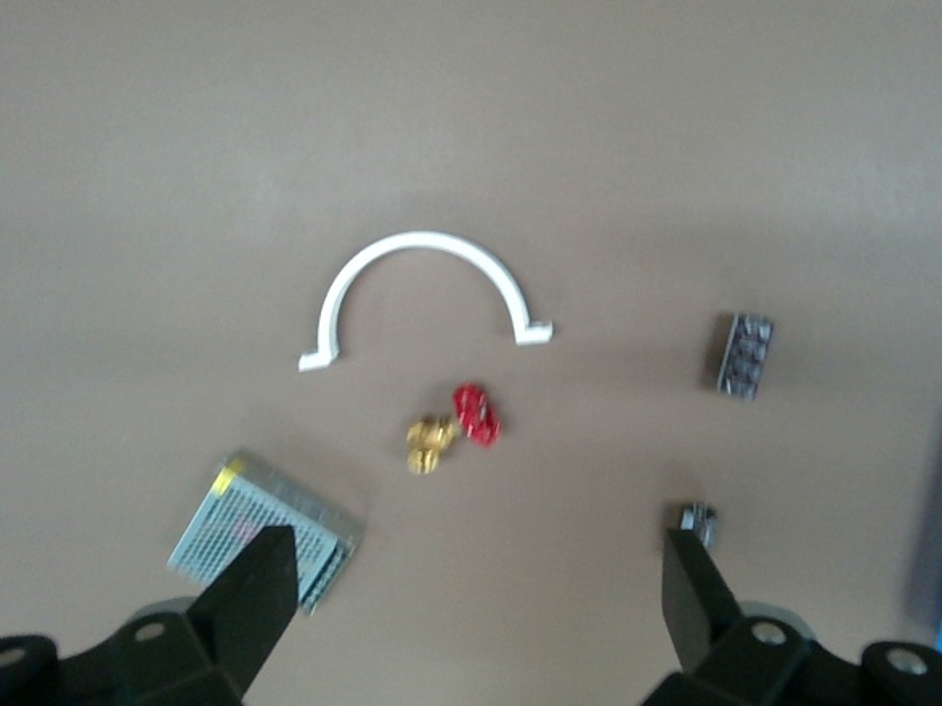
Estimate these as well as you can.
(1) Aligning with the white curved bracket. Lateral correction? Vertical correction?
A) right 1.9 centimeters and down 3.1 centimeters
B) right 1.9 centimeters and up 3.1 centimeters
Solution: B
(2) Question for the scene: gripper goes 70 centimeters ahead in its facing direction — is the white curved bracket still beyond it?
A) Yes
B) No
Solution: B
